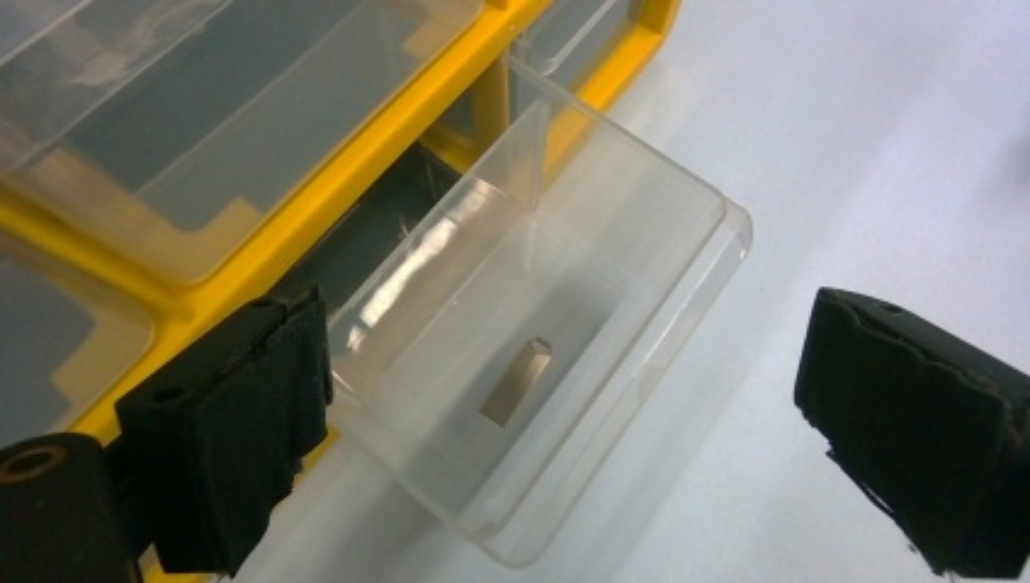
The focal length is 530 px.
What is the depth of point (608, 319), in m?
0.249
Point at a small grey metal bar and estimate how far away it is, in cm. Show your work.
Location: (516, 385)
Endpoints: (490, 420), (543, 344)
Apparent size = sqrt((543 - 490)^2 + (420 - 344)^2) = 93 px
True size ≈ 4.1 cm
Distance from the camera = focal length * true size / apparent size = 530 * 4.1 / 93 = 23.4 cm
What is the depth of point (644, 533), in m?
0.217
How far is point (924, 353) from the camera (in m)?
0.068
